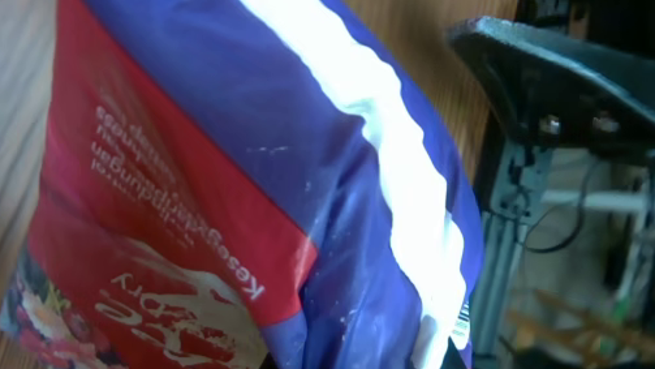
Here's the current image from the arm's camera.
Along the camera's viewing axis, the packet at (259, 191) is 0.072m out.
Pixel (386, 363) sits 0.064m from the camera.
Between pixel (331, 162) and pixel (548, 91), the one closer to the camera is pixel (331, 162).
Taking depth into account, pixel (159, 21) and the packet at (259, 191) are 0.033m apart.
Measured point to point, pixel (386, 363) and pixel (401, 288) are 0.012m apart.
Pixel (548, 91) lies at a distance from pixel (279, 21) of about 0.095m.
